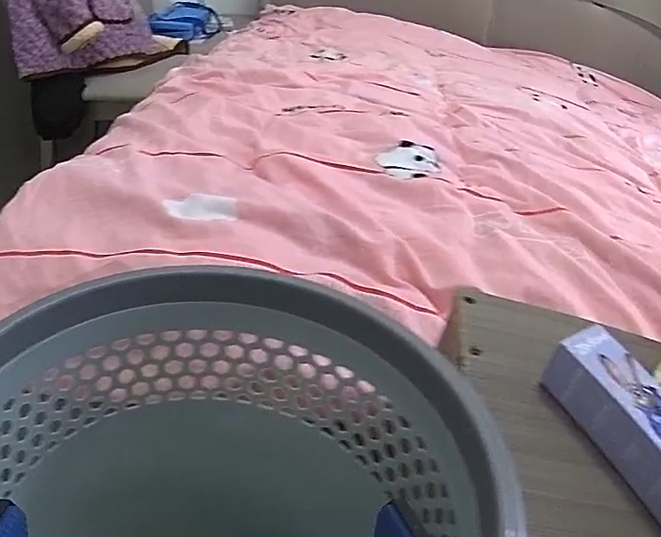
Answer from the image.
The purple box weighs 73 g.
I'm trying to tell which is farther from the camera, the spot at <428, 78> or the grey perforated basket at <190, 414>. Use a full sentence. In terms of distance to the camera, between the spot at <428, 78> and the grey perforated basket at <190, 414> the larger belongs to the spot at <428, 78>.
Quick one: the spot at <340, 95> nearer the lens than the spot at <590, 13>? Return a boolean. true
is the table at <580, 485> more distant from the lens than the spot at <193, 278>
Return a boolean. false
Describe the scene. A grey basket with round holes near its rim fills the foreground, in front of a bed with pink, panda-patterned bedding. A purple box lies on a wooden surface at the right. At the back left are a purple patterned garment and a bright blue item.
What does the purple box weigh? 73 g
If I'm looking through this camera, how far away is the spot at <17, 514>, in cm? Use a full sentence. In this image, the depth of the spot at <17, 514> is roughly 9.2 cm.
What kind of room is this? A bedroom
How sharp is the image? Somewhat soft, lacking fine detail
